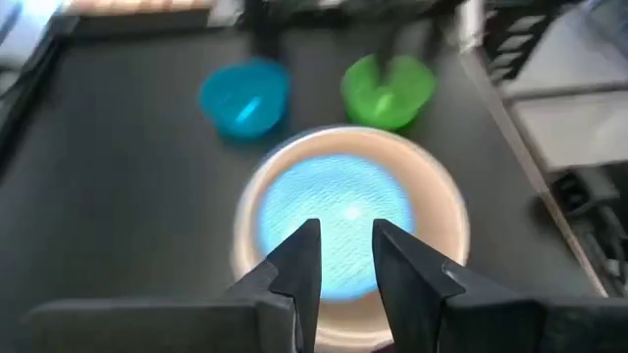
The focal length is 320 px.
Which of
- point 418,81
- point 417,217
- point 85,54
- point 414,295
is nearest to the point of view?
point 414,295

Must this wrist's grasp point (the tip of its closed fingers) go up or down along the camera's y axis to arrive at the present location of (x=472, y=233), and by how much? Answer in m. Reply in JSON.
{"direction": "down", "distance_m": 0.042}

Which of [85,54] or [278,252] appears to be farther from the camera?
[85,54]

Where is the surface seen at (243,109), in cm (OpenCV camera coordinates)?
(-10.0, -9.5, 43.3)

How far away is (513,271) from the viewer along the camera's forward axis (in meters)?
0.330

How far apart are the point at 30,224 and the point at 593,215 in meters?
0.655

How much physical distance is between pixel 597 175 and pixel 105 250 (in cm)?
55.8

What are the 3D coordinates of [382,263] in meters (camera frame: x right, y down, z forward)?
(0.019, 0.025, 0.094)

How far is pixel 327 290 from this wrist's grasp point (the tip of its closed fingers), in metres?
0.119

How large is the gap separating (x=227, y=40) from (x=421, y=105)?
347 mm

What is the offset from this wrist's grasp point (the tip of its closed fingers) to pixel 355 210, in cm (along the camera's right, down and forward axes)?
(2.0, 0.5, 13.6)

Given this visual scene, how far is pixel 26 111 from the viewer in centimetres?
46.0

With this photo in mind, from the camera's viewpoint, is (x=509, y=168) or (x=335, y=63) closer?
(x=509, y=168)

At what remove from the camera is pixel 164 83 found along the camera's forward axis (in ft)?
1.608

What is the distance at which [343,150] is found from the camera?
274mm

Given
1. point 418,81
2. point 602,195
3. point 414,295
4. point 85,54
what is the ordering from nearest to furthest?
point 414,295 < point 602,195 < point 418,81 < point 85,54

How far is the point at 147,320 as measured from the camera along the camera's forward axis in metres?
0.036

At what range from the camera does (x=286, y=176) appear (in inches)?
10.24

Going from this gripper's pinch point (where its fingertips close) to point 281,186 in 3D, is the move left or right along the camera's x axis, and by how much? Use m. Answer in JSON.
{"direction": "left", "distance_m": 0.039}

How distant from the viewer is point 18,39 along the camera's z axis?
1.698 ft

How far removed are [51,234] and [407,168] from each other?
15.95 inches

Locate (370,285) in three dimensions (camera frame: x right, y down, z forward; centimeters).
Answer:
(3.7, 7.3, 21.8)

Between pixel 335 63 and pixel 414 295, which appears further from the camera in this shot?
pixel 335 63

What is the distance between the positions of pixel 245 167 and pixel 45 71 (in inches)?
15.37

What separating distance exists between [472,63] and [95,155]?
0.569 m

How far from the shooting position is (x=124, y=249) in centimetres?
35.4

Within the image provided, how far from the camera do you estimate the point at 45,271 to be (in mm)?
344
